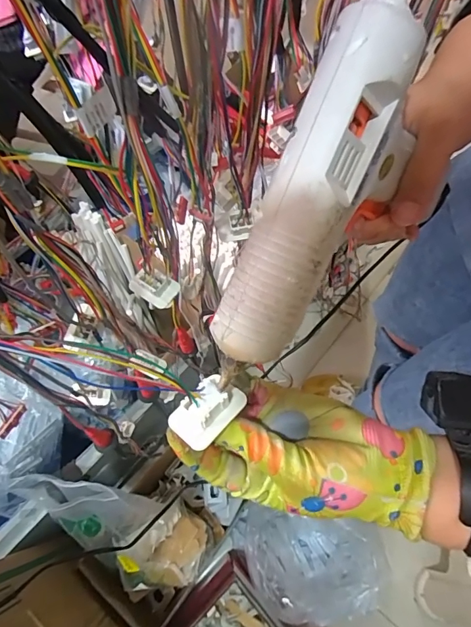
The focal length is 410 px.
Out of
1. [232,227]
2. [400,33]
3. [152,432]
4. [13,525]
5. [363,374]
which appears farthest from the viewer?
[363,374]

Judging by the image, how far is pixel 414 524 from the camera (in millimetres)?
237

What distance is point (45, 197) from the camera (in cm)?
82.8

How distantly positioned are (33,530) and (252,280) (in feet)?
2.114

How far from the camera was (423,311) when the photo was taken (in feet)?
1.816

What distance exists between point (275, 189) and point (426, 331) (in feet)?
1.514

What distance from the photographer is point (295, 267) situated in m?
0.194

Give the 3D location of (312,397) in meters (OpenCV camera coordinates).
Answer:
(0.050, 0.056, 0.276)

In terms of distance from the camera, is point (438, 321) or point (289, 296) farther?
point (438, 321)

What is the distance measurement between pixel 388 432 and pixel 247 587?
1.900 feet

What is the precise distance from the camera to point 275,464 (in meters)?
0.235

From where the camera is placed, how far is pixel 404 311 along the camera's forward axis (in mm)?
603

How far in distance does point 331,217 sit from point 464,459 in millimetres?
165

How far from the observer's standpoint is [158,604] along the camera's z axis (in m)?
0.772

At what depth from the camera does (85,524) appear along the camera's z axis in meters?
0.578

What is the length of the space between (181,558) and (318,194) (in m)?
0.667

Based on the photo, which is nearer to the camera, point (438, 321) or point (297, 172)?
point (297, 172)

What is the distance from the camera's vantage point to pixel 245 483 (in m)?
0.254

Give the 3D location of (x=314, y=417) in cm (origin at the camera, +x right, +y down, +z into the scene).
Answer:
(5.0, 6.6, 26.6)

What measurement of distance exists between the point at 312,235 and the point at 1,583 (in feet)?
1.844

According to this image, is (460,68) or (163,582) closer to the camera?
(460,68)

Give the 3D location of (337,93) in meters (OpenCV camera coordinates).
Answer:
(0.044, -0.095, 0.177)

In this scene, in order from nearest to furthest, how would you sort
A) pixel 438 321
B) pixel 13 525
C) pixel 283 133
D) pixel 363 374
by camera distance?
1. pixel 283 133
2. pixel 438 321
3. pixel 13 525
4. pixel 363 374
